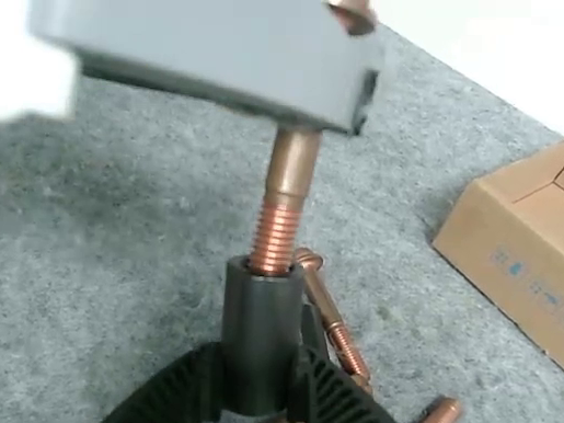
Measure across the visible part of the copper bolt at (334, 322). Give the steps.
Actual span ≈ 7.0 cm
Edges: (303, 248), (356, 374)
Span in pixels = √((356 - 303)² + (374 - 248)²) = 137 px
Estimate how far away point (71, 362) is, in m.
0.204
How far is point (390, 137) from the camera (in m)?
0.368
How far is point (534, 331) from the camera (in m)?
0.256
